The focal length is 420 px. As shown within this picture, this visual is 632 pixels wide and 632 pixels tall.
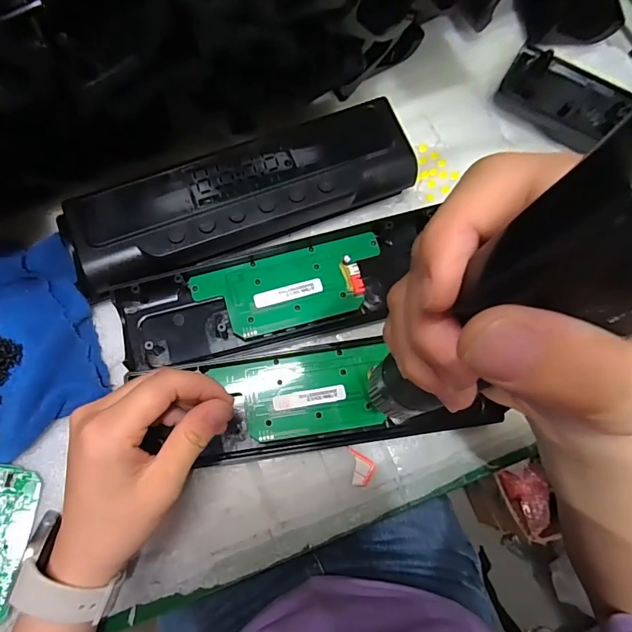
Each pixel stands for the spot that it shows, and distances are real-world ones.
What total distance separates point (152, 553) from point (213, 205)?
0.786ft

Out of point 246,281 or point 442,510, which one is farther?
point 442,510

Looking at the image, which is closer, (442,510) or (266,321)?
(266,321)

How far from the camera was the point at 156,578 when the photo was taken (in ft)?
0.805

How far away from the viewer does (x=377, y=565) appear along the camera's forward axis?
419mm

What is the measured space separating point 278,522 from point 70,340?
0.628 feet

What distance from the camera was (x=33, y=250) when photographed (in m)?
0.286

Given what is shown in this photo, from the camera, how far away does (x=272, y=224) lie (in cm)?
29.7

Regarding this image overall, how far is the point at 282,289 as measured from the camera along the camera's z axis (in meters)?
0.302

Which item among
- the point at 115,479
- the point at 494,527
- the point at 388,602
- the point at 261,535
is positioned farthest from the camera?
the point at 494,527

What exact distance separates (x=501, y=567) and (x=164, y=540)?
1.583ft

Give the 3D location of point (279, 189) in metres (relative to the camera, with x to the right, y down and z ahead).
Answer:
(-0.029, -0.086, 0.301)

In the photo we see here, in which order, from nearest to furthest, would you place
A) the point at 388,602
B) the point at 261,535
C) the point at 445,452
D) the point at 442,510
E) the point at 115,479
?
the point at 115,479
the point at 261,535
the point at 445,452
the point at 388,602
the point at 442,510

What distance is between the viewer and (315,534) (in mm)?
268

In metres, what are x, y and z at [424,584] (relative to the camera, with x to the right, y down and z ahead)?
(0.108, 0.275, 0.420)

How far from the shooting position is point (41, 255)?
0.286 m

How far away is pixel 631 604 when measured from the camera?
0.822 feet

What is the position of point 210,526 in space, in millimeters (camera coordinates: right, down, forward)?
(-72, 140, 258)

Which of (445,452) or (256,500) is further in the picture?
(445,452)

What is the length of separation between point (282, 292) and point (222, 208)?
7.1 cm

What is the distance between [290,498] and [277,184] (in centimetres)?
21.6

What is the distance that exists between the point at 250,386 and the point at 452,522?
0.340m

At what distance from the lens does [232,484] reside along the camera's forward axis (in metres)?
0.266
